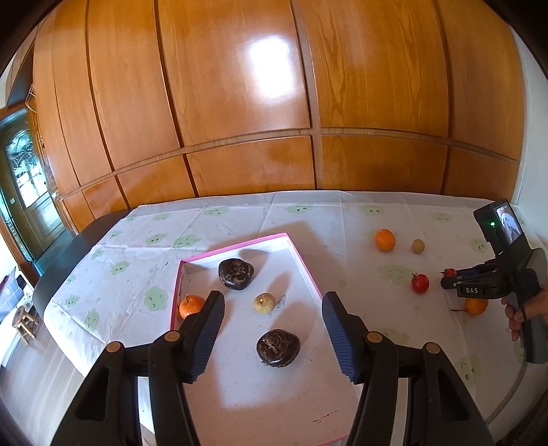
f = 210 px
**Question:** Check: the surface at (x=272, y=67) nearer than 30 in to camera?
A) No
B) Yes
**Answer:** B) Yes

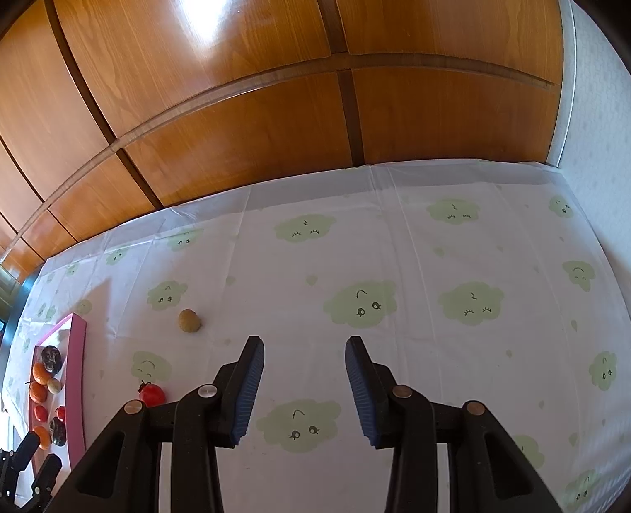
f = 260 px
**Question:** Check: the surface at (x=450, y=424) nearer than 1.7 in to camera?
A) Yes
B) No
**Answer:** B) No

